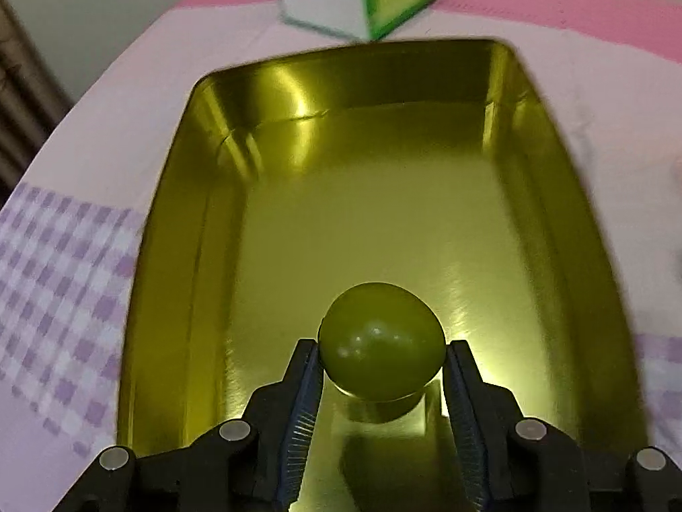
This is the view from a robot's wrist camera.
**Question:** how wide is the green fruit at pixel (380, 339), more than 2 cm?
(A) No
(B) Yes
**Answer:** (B) Yes

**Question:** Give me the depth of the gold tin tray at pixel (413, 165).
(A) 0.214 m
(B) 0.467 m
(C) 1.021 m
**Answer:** (A) 0.214 m

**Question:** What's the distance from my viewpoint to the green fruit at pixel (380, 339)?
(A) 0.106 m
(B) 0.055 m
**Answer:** (A) 0.106 m

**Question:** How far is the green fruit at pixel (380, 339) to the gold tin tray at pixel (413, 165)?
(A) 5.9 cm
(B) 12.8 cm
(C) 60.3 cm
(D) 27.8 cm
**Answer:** (B) 12.8 cm

